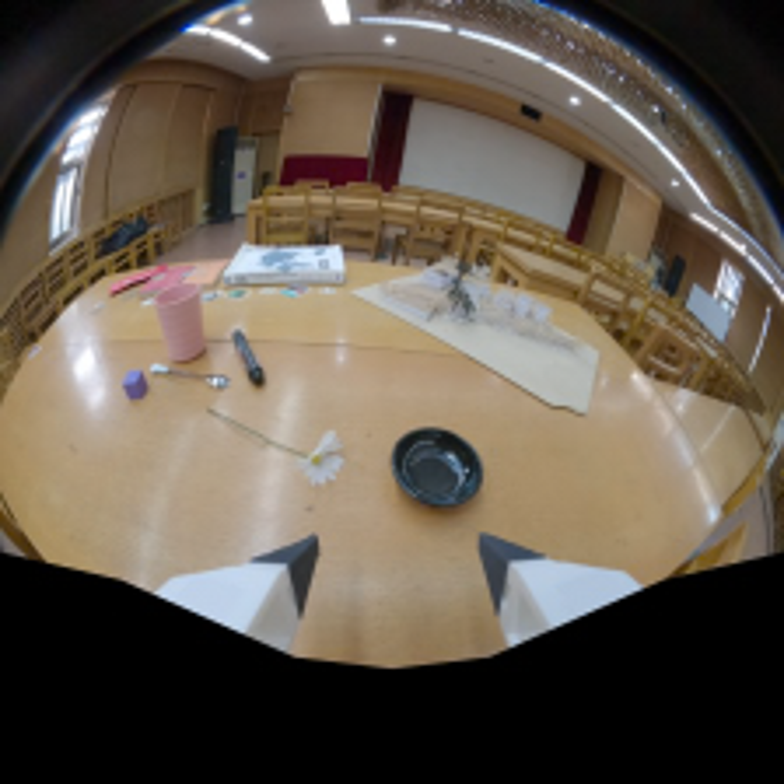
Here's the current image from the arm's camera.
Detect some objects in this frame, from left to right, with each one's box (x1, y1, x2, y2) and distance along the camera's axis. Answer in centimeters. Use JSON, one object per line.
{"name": "pink cup", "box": [154, 284, 206, 360], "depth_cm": 32.3}
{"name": "white book", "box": [224, 245, 346, 287], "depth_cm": 61.3}
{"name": "black marker pen", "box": [231, 329, 266, 385], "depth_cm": 36.3}
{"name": "wooden chair", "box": [262, 189, 312, 245], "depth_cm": 196.4}
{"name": "white daisy flower", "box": [298, 430, 343, 486], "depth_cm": 30.2}
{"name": "wooden chair", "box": [329, 189, 382, 259], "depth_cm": 197.3}
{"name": "beige paper sheet", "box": [354, 284, 598, 413], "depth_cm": 50.4}
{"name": "black bowl", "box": [392, 427, 483, 508], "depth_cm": 30.8}
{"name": "wooden chair", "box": [392, 206, 462, 266], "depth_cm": 240.4}
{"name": "white projection screen", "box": [399, 98, 584, 231], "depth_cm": 507.0}
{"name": "wooden chair", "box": [578, 266, 637, 340], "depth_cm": 127.9}

